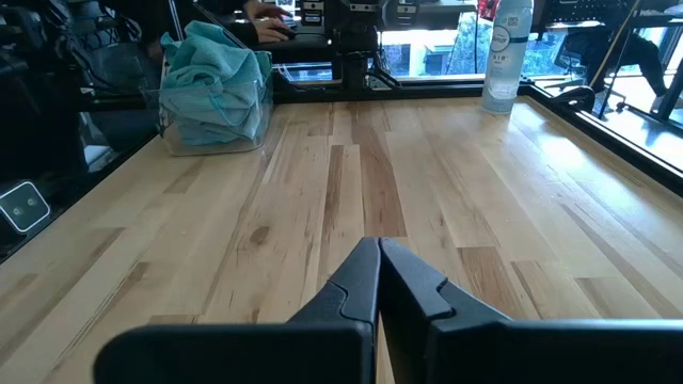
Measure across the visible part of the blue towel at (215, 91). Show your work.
Physical size ~ 17.5 cm
Opposite edges: (214, 143), (217, 25)
Size in the image = sqrt((217 - 214)**2 + (143 - 25)**2) = 118 px
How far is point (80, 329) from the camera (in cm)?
27.2
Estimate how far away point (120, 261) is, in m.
0.336
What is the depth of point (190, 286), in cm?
30.6
